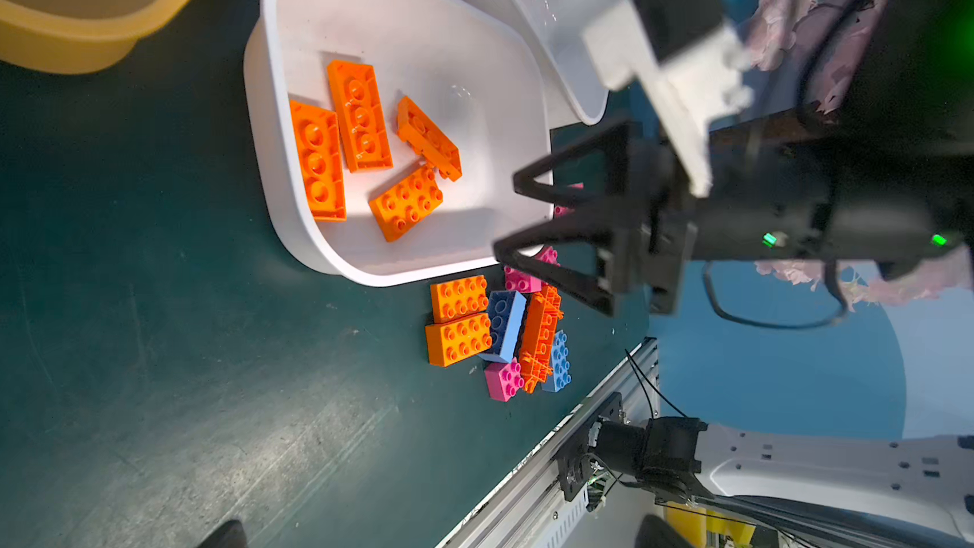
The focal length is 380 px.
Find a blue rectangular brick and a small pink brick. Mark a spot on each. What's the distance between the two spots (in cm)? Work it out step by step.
Blue rectangular brick: at (507, 300), depth ≈ 38.0 cm
Small pink brick: at (503, 374), depth ≈ 37.6 cm
Gap across the image ≈ 6.7 cm
Depth gap = 38.0 − 37.6 = 0.4 cm
Total distance = √(gap across the image² + depth gap²) = √(6.7² + 0.4²) = 6.7 cm
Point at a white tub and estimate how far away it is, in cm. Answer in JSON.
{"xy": [342, 7], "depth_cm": 23.4}
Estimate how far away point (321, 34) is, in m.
0.245
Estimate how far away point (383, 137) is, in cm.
27.0
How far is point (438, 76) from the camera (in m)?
0.311
